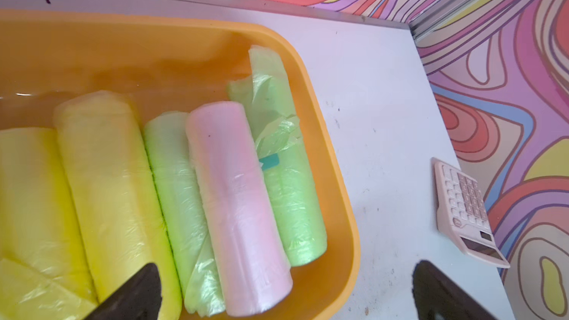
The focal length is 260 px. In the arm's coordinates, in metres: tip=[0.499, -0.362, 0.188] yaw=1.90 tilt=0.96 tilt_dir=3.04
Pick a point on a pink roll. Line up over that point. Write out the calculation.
Pink roll: pixel (253, 265)
Going straight down, the gripper lands at: (207, 261)
Offset right in the image ≈ 0.022 m
Offset up in the image ≈ -0.002 m
Image right, in the arm's axes = (cos(yaw), sin(yaw)) = (cos(1.90), sin(1.90)) = (-0.323, 0.946)
Image up, in the arm's axes = (-sin(yaw), cos(yaw)) = (-0.946, -0.323)
Move = offset right × image right + offset up × image up = 0.022 × (-0.323, 0.946) + (-0.002) × (-0.946, -0.323) = (-0.005, 0.021) m
New position = tip + move = (0.499, -0.362) + (-0.005, 0.021) = (0.494, -0.341) m
Distance to move = √((-0.005)² + 0.021²) = 0.022 m
Lined up before moving (within 0.02 m)? 0.022 ≥ 0.02, so no
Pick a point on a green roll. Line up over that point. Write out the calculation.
Green roll: pixel (263, 94)
Going straight down, the gripper lands at: (207, 261)
Offset right in the image ≈ 0.025 m
Offset up in the image ≈ 0.115 m
Image right, in the arm's axes = (cos(yaw), sin(yaw)) = (cos(1.90), sin(1.90)) = (-0.323, 0.946)
Image up, in the arm's axes = (-sin(yaw), cos(yaw)) = (-0.946, -0.323)
Move = offset right × image right + offset up × image up = 0.025 × (-0.323, 0.946) + 0.115 × (-0.946, -0.323) = (-0.117, -0.013) m
New position = tip + move = (0.499, -0.362) + (-0.117, -0.013) = (0.382, -0.375) m
Distance to move = √((-0.117)² + (-0.013)²) = 0.118 m
Lined up before moving (within 0.02 m)? 0.118 ≥ 0.02, so no
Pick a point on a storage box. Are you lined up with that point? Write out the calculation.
Storage box: pixel (2, 64)
Going straight down, the gripper lands at: (207, 261)
Offset right in the image ≈ -0.145 m
Offset up in the image ≈ 0.117 m
Image right, in the arm's axes = (cos(yaw), sin(yaw)) = (cos(1.90), sin(1.90)) = (-0.323, 0.946)
Image up, in the arm's axes = (-sin(yaw), cos(yaw)) = (-0.946, -0.323)
Move = offset right × image right + offset up × image up = -0.145 × (-0.323, 0.946) + 0.117 × (-0.946, -0.323) = (-0.064, -0.175) m
New position = tip + move = (0.499, -0.362) + (-0.064, -0.175) = (0.435, -0.537) m
Distance to move = √((-0.064)² + (-0.175)²) = 0.186 m
Lined up (within 0.02 m)? 0.186 ≥ 0.02, so no
